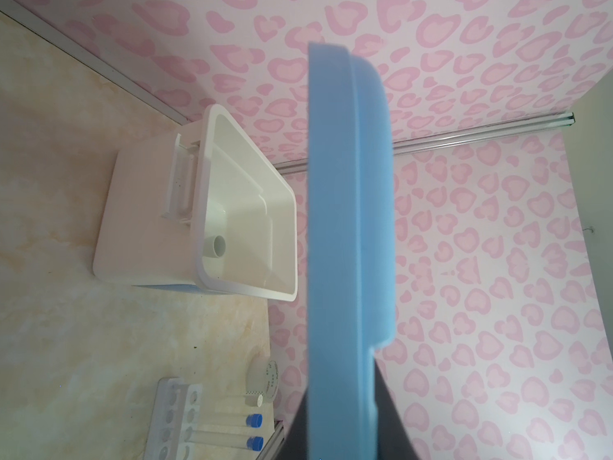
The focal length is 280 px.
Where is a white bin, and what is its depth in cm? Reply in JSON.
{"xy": [197, 187], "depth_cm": 32.1}
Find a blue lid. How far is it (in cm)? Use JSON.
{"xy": [254, 443], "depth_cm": 38.9}
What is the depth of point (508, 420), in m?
0.748
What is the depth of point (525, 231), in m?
0.802
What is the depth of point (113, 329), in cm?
37.2
